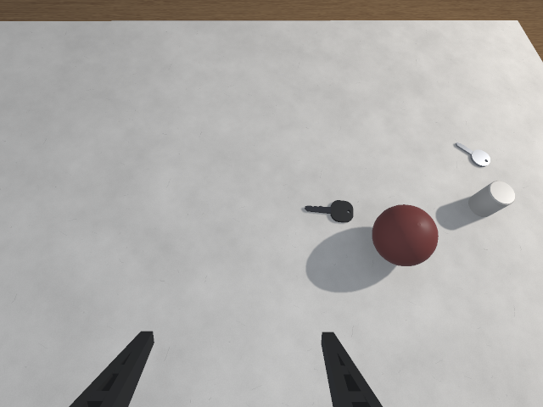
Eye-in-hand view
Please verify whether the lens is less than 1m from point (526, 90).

Yes.

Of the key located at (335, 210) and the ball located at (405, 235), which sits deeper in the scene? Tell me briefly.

The key.

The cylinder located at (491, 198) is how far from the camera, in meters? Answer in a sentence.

I'd estimate 0.372m.

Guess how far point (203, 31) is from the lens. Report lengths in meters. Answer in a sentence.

I'd estimate 0.493m.

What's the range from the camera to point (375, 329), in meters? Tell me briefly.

Maybe 0.338m.

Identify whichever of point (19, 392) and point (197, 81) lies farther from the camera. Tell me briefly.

Looks like point (197, 81).

